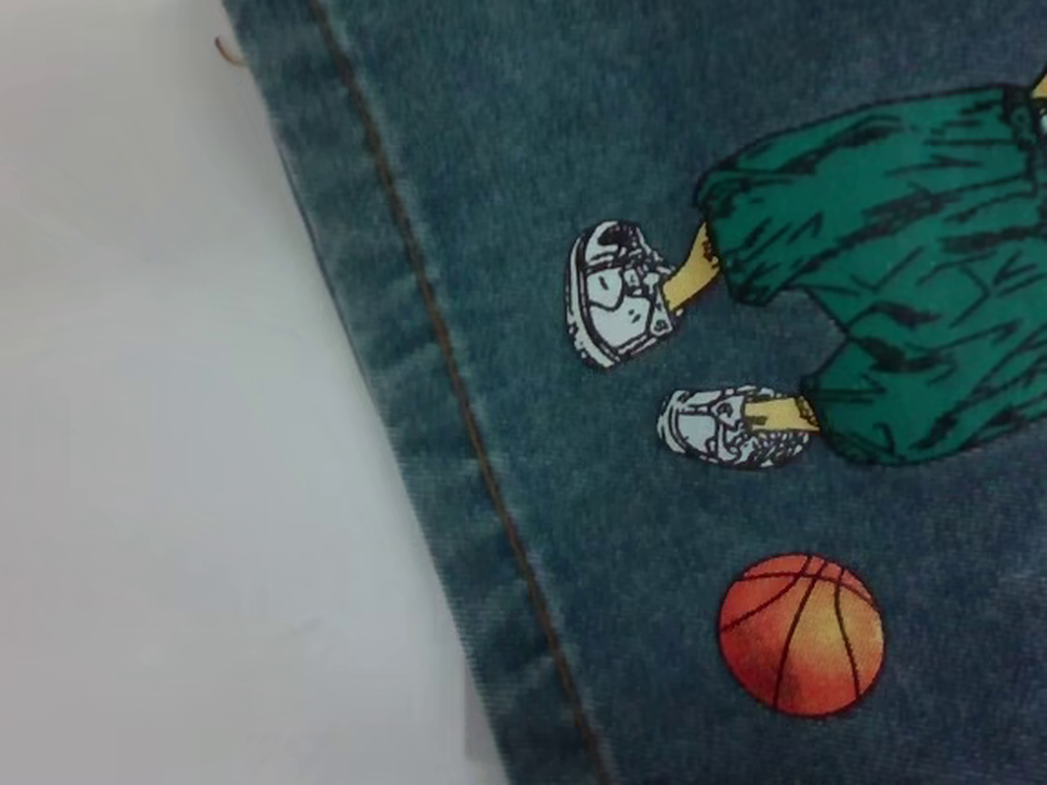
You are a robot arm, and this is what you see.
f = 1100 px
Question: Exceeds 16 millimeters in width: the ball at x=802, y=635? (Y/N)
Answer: Y

